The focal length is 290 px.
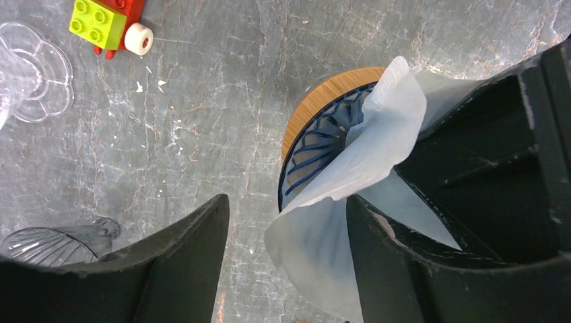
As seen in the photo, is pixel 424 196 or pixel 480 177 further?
pixel 424 196

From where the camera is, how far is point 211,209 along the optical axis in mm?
115

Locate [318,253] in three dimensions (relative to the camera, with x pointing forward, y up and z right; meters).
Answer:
(0.142, -0.045, 0.014)

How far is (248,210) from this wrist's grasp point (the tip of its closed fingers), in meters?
0.206

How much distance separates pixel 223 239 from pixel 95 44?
0.742 feet

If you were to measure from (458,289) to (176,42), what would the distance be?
31.1 cm

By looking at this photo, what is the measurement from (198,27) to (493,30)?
280 millimetres

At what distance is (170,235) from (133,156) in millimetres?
279

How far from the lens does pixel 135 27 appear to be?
0.865 ft

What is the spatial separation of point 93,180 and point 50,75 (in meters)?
0.121

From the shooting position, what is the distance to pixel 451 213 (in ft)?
0.354

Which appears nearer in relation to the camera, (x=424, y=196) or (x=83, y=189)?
(x=424, y=196)

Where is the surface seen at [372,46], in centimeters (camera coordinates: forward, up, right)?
(28.1, 11.2, 7.9)

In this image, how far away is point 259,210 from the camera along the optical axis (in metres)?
0.346

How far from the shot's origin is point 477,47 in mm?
277

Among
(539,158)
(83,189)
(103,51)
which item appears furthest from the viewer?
(83,189)

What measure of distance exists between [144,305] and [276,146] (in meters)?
0.262

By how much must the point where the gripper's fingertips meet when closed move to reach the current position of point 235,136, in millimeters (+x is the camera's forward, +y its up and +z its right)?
(168, 46, -58)

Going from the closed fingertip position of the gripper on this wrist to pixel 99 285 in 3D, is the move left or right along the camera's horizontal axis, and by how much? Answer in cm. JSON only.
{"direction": "left", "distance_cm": 2.9}

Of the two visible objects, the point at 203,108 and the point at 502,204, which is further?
the point at 203,108

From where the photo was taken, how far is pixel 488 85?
8.0 centimetres

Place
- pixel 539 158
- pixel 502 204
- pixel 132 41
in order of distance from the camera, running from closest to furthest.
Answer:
pixel 539 158 < pixel 502 204 < pixel 132 41

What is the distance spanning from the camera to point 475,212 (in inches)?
3.87

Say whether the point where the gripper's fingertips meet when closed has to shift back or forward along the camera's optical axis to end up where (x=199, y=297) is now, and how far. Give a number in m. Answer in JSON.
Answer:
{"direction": "back", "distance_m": 0.052}

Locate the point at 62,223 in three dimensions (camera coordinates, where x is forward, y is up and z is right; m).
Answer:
(0.364, -0.077, -0.287)

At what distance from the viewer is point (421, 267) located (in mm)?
63

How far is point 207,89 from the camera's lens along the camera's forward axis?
301 mm
